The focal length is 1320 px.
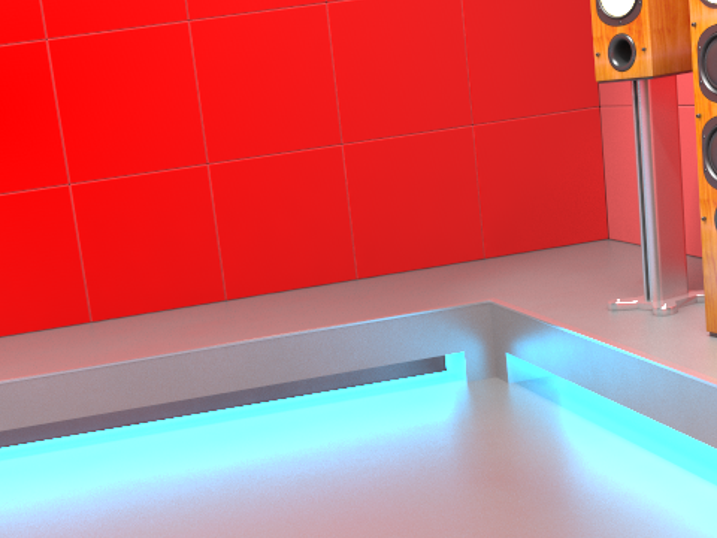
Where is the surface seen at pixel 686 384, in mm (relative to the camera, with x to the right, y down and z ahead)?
(743, 267, 3106)

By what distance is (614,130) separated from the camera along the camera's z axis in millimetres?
5059

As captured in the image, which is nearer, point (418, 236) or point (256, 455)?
point (256, 455)

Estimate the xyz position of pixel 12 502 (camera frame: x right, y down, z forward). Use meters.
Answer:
(-0.93, 0.63, 3.48)

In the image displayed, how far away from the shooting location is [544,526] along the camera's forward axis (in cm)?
291

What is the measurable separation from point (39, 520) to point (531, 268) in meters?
2.14

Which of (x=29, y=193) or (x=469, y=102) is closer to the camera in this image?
(x=29, y=193)

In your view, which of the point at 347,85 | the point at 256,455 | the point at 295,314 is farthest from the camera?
the point at 347,85

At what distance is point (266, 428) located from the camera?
13.1 feet

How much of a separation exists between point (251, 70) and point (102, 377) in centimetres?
137

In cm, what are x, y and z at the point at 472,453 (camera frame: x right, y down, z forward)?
(30, 49, 350)

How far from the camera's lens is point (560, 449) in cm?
347

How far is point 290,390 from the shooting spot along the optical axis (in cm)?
432

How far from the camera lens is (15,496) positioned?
3536 millimetres

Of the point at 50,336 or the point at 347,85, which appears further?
the point at 347,85

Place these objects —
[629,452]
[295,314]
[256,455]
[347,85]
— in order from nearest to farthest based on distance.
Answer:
1. [629,452]
2. [256,455]
3. [295,314]
4. [347,85]

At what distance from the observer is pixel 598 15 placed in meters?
3.77

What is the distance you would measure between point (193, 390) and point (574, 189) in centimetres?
185

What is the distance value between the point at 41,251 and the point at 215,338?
2.88 feet

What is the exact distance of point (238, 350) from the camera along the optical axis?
4054 millimetres

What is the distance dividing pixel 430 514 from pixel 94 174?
2.14 metres

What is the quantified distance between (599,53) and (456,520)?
146cm

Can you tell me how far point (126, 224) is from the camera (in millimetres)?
4710
